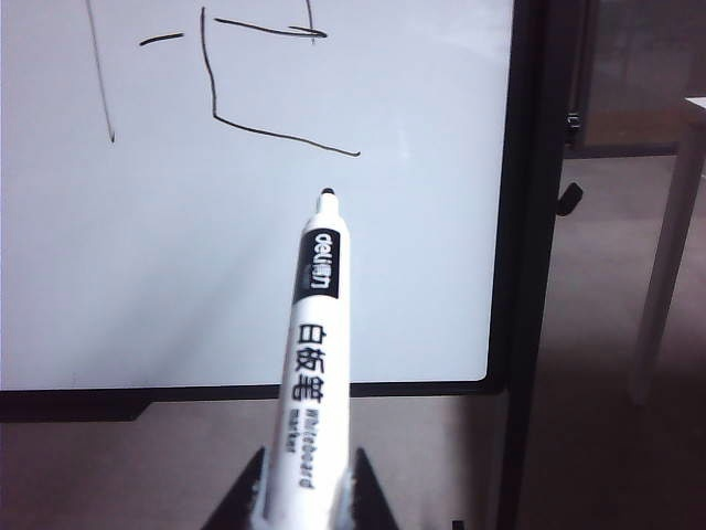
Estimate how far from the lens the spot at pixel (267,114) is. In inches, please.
13.6 inches.
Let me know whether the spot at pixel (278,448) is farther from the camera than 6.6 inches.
No.
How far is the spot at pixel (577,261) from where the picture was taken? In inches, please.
80.1 inches.
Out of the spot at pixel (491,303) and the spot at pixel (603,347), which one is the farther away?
The spot at pixel (603,347).
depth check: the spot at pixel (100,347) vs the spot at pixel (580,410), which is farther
The spot at pixel (580,410).
